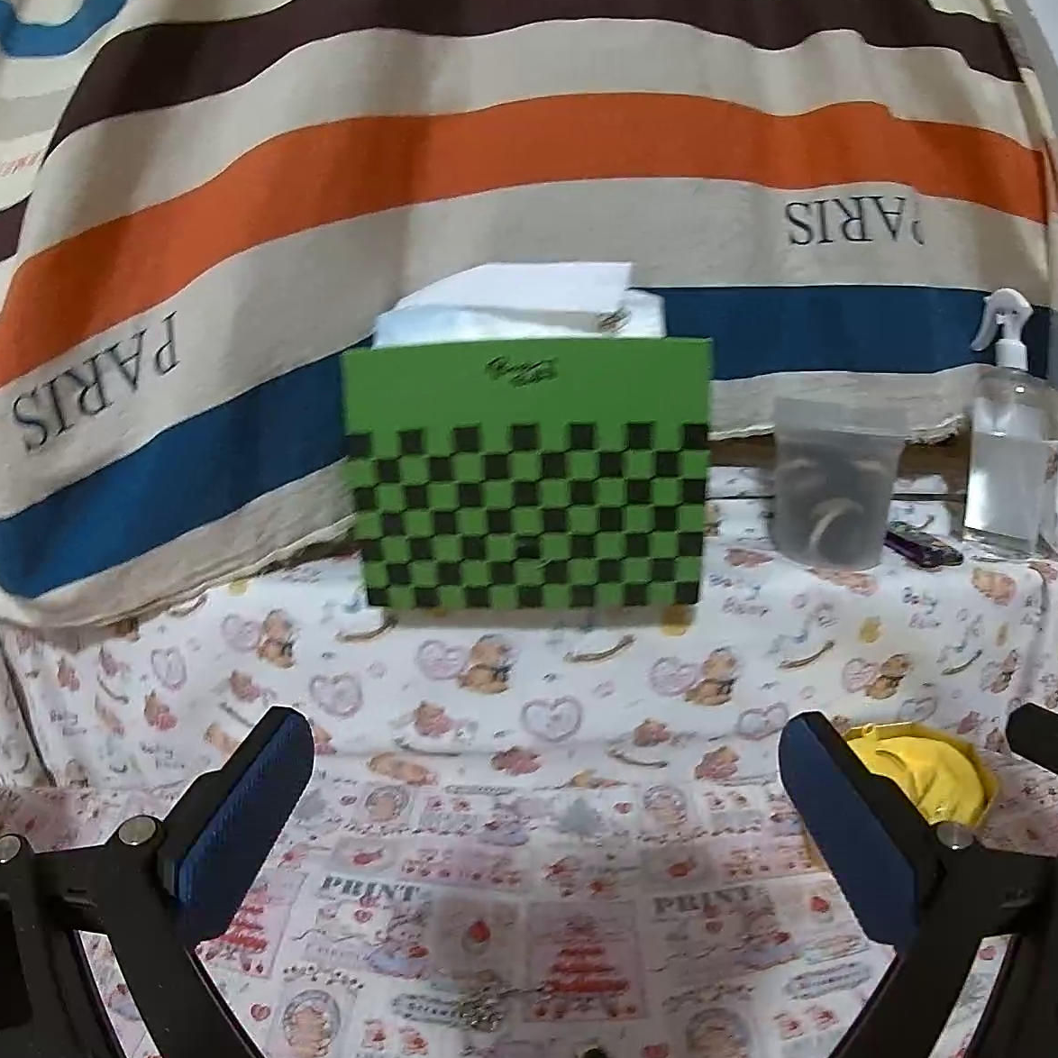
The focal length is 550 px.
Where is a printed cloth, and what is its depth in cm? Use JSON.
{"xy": [150, 184], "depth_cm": 20.9}
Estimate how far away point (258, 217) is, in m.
0.23
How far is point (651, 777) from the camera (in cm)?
33.7
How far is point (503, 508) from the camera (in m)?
0.26
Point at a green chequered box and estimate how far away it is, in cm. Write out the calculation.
Location: (511, 473)
Opposite edges: (346, 476), (707, 472)
Span in the image = √((707 - 346)² + (476 - 472)²) = 361 px
Real span ≈ 17.5 cm
Depth = focal length · real span / span in the image = 550 · 17.5 / 361 = 26.7 cm
